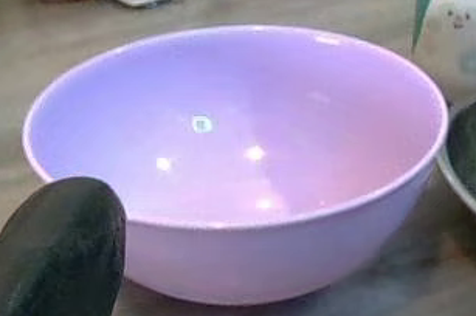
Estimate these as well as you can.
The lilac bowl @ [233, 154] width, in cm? 11.9 cm.
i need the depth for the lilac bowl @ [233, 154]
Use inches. 10.6 in.
